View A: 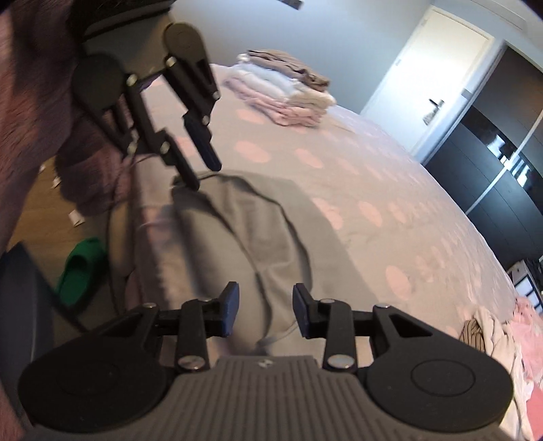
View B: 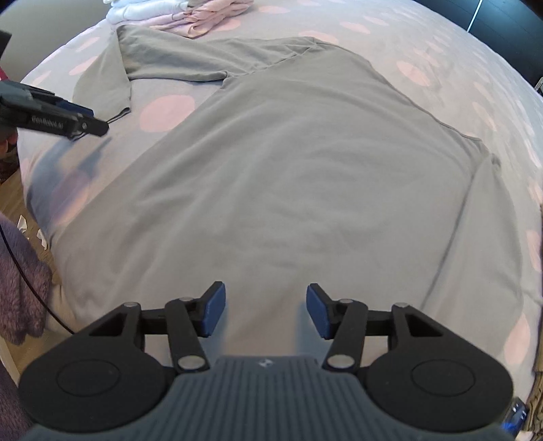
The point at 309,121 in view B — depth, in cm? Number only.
25.6
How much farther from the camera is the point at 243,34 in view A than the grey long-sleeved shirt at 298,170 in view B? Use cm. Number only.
123.1
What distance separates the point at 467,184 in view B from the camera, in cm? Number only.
24.3
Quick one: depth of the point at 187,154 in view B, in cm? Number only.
23.2
